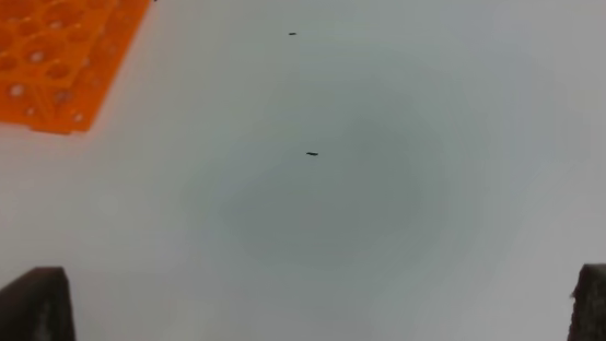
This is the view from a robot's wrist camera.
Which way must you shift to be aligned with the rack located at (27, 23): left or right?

left

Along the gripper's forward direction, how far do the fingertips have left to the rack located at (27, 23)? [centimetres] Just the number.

38.9

